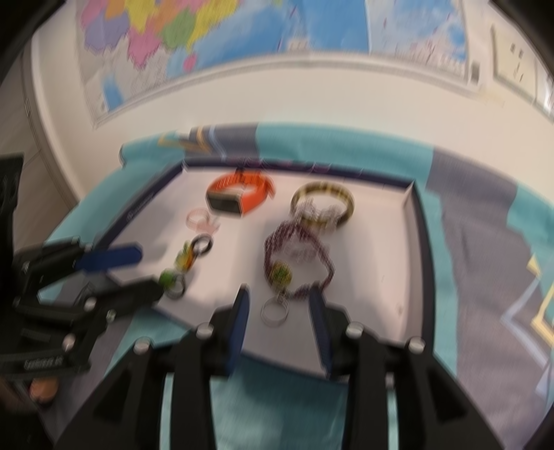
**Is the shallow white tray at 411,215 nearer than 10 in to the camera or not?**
Yep

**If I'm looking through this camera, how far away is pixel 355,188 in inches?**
8.2 in

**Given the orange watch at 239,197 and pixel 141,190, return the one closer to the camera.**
The orange watch at 239,197

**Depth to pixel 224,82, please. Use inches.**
10.2 in

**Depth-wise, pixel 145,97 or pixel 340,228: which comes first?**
Pixel 340,228

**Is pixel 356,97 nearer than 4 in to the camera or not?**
Nope

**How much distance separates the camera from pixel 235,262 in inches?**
6.9 in

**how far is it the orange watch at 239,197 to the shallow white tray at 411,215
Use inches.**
6.5 in

